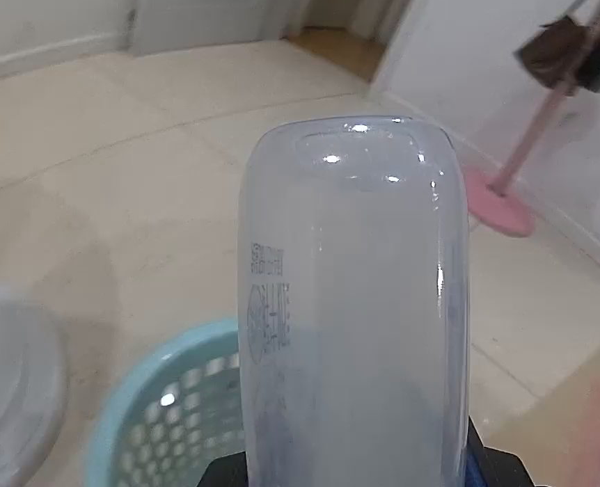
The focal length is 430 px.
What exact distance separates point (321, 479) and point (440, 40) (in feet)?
5.749

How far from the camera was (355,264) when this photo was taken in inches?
3.07

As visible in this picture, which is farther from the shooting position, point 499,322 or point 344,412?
point 499,322

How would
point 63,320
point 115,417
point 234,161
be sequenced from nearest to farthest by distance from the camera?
point 115,417
point 63,320
point 234,161

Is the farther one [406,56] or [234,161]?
[406,56]

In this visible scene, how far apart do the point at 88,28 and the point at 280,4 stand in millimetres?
1018

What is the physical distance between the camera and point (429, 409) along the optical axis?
7.6 cm

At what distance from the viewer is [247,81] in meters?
1.578

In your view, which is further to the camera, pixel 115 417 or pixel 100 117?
pixel 100 117

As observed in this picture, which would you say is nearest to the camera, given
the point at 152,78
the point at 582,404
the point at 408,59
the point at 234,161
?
the point at 582,404

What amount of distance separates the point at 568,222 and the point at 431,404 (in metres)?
1.650

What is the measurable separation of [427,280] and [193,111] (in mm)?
1312

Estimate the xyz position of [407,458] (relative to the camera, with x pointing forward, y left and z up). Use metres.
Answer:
(0.074, -0.020, -0.042)

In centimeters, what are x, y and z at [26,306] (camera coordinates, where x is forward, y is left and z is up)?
(59.4, 45.4, -8.0)

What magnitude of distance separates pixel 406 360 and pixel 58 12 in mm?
1753

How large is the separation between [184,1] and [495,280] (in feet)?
5.266

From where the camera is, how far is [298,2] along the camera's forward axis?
2.118 meters

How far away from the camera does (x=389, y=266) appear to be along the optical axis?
7.8 centimetres

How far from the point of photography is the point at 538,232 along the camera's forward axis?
52.88 inches

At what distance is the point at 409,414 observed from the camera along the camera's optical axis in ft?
0.247

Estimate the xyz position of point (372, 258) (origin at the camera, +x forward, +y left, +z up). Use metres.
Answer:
(0.078, -0.013, -0.003)

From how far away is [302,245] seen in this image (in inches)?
3.13

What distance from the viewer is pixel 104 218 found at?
824 millimetres
